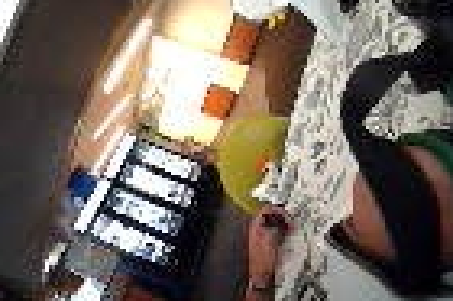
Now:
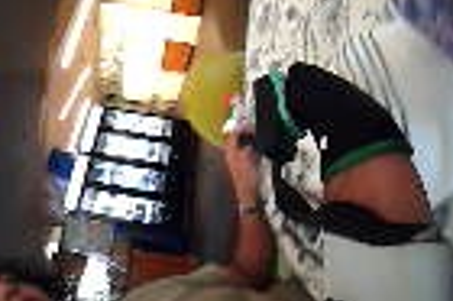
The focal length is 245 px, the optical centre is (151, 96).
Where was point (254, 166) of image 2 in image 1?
[274, 248]
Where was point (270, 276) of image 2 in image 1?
out of view
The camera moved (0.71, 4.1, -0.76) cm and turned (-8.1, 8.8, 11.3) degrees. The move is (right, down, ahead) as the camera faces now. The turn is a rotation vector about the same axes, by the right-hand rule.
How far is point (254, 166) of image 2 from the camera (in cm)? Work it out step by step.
Same point in image 1: (274, 248)
Lens distortion: too large to triangulate
Estimated depth ≈ 46.4 cm
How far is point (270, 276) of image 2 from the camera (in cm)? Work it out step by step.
Same point in image 1: out of view, so can't triangulate
Estimated depth ≈ 45.0 cm
